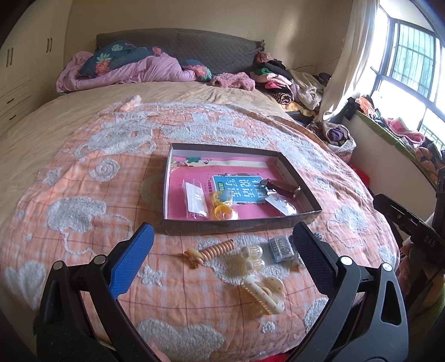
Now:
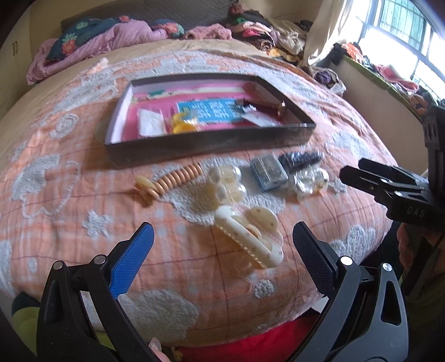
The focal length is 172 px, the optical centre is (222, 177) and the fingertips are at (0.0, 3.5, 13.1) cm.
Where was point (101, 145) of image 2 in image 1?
[150, 208]
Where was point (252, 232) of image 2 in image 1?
[266, 292]
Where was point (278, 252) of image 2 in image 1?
[281, 305]
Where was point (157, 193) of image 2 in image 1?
[202, 260]
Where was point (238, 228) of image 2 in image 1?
[258, 290]
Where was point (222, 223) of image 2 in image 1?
[248, 286]
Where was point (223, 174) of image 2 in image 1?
[251, 252]
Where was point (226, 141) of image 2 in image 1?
[253, 225]
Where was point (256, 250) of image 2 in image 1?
[267, 303]
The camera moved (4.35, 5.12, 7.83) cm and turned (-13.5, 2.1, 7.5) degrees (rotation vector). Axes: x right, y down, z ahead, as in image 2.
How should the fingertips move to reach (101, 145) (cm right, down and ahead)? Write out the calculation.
Same point in image 1: (150, 208)
Lens distortion: too large to triangulate
Estimated depth: about 20.6 cm
Right of the camera: about -17.8 cm
Down from the camera: about -4.8 cm
Offset = (right, down, depth) - fingertips = (-17.8, -4.8, 20.6) - (0.0, 3.5, 13.1) = (-17.8, -8.3, 7.5) cm
Between the fingers? no
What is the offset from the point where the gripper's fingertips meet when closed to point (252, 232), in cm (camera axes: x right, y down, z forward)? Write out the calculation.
Same point in image 1: (266, 292)
Lens distortion: too large to triangulate
Estimated depth: about 14.4 cm
Right of the camera: about 2.7 cm
Down from the camera: about 4.8 cm
Offset = (right, down, depth) - fingertips = (2.7, 4.8, 14.4) - (0.0, 3.5, 13.1) = (2.7, 1.3, 1.3) cm
Between the fingers? maybe
